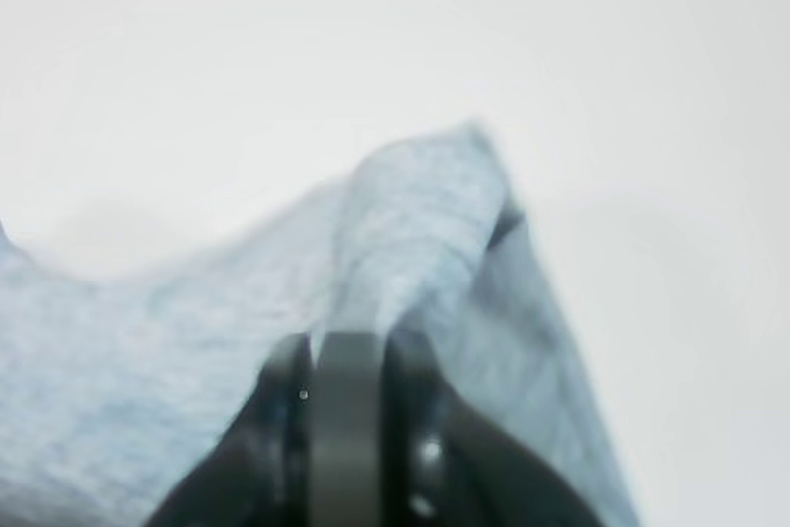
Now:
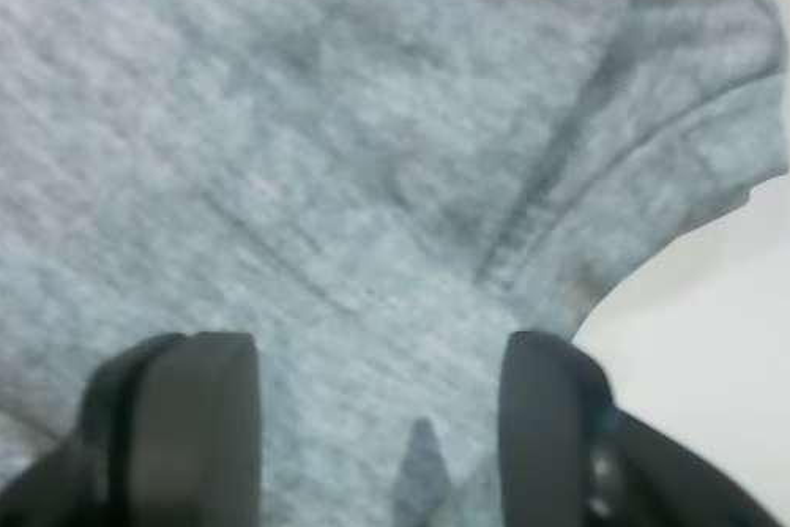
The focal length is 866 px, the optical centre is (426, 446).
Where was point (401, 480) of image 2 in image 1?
out of view
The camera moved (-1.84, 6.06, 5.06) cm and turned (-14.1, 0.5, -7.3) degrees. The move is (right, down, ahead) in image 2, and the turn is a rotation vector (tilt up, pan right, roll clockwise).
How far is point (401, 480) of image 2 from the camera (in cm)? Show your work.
Same point in image 1: out of view, so can't triangulate
Depth: about 15.1 cm
